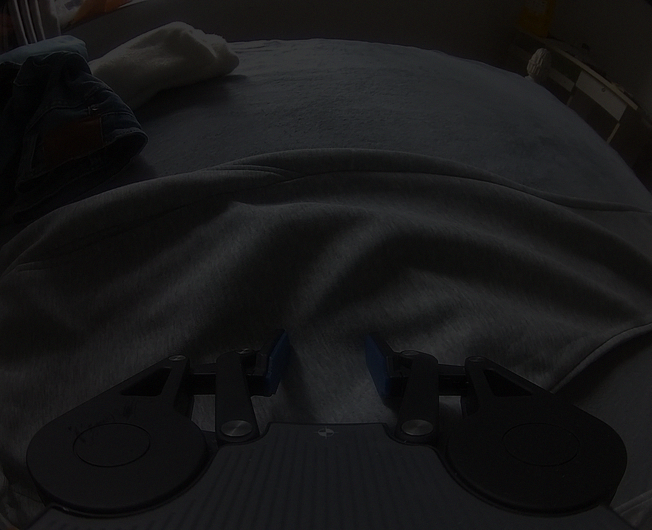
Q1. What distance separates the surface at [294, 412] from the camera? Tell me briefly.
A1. Roughly 12.3 cm from the viewpoint.

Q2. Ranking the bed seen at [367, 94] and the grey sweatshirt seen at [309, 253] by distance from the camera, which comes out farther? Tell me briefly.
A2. The bed, I'd say.

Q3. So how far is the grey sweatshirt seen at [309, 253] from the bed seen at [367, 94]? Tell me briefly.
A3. Roughly 27.7 cm in a straight line.

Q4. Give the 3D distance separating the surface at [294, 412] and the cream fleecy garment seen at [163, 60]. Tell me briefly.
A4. Looks like 40.8 cm.

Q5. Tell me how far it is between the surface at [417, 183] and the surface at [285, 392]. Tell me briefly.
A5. Best guess: 17.2 cm.

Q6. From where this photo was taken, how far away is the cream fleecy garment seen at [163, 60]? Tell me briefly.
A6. 27.6 cm.

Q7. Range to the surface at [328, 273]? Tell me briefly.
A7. Looks like 15.9 cm.

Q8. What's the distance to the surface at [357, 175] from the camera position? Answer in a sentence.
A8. The depth is 21.5 cm.

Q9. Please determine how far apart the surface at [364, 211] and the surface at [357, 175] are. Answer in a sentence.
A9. It comes to 4.8 cm.

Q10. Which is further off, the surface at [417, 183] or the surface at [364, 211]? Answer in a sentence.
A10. My answer is the surface at [417, 183].

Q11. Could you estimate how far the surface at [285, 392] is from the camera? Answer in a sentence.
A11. I'd say 12.9 cm.

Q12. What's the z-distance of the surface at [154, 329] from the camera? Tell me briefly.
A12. Around 13.7 cm.

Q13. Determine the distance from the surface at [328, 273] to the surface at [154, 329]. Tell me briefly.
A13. Straight line: 9.6 cm.

